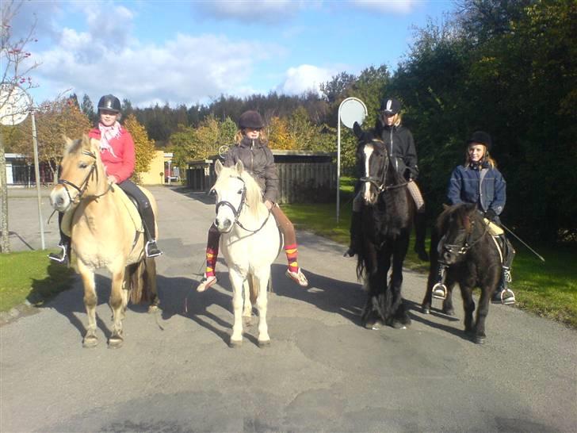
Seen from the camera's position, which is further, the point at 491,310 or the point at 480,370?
the point at 491,310

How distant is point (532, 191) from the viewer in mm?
10531

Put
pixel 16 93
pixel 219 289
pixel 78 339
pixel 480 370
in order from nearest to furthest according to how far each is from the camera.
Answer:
1. pixel 480 370
2. pixel 78 339
3. pixel 219 289
4. pixel 16 93

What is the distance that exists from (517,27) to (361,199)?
28.1ft

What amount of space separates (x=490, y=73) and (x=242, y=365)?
10.5 metres

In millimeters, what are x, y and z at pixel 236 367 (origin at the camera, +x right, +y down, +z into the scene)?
(-549, 1596, 4617)

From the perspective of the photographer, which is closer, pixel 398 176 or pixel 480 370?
pixel 480 370

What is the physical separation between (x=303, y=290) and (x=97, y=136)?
4076 millimetres

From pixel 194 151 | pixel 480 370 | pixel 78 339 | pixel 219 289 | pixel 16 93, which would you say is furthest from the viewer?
pixel 194 151

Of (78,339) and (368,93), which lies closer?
(78,339)

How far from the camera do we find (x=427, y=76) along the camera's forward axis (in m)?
16.5

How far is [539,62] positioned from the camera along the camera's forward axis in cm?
985

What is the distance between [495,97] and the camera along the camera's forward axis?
12.1 meters

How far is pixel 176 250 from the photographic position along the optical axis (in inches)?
437

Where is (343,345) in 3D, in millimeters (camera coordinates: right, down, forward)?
(656, 1534, 5203)

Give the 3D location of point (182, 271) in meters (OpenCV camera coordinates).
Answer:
(-2.19, 1.14, 9.05)

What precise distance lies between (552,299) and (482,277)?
2.39m

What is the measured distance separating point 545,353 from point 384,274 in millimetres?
2011

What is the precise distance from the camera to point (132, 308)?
265 inches

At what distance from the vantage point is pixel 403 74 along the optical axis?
1723 centimetres

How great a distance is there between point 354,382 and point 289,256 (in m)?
1.99

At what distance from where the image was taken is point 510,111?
37.9ft

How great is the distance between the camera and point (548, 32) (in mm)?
9562
